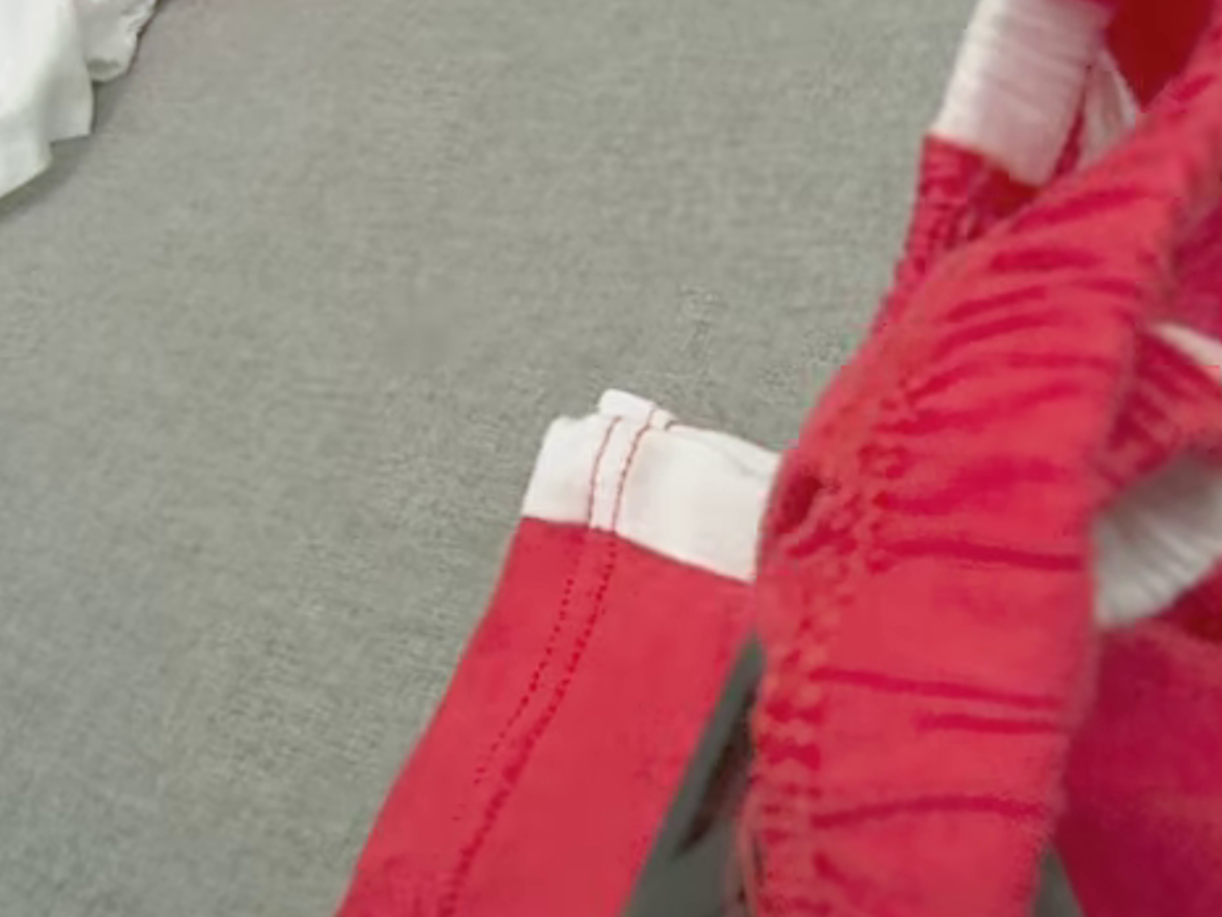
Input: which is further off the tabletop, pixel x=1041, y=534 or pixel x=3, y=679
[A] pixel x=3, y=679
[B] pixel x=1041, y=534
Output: B
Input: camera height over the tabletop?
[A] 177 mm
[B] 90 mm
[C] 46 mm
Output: A
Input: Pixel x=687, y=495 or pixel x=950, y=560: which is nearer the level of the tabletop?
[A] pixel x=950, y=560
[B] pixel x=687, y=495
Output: B
